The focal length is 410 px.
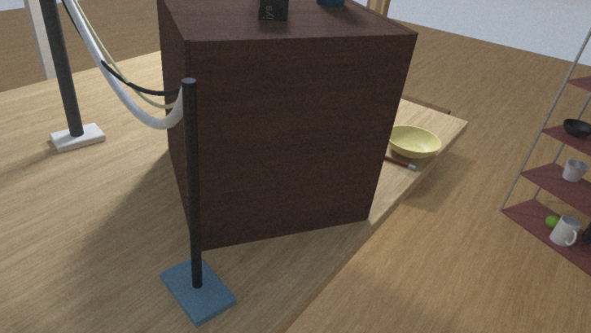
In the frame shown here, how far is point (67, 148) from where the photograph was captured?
30.72 inches

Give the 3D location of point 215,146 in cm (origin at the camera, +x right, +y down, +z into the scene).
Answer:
(-10.2, -2.6, 51.3)

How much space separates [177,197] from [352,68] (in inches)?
14.80

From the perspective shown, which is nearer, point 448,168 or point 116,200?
point 116,200

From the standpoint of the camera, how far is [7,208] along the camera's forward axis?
24.93 inches

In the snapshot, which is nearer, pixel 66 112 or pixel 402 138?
pixel 66 112

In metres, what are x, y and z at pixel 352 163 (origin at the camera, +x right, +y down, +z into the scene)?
(0.085, -0.005, 0.621)

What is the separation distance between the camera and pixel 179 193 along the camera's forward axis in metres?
0.714

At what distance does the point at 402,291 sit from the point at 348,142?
1.165 metres

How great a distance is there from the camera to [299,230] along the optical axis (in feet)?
2.173

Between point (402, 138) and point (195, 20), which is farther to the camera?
point (402, 138)

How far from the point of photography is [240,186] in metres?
0.566

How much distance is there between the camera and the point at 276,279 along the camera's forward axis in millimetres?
580

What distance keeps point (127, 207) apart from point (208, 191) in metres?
0.205

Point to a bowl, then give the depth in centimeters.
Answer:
(413, 142), 94.5 centimeters

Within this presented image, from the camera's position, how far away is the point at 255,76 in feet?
1.579

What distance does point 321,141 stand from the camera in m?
0.575

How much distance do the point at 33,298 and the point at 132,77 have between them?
0.736 m
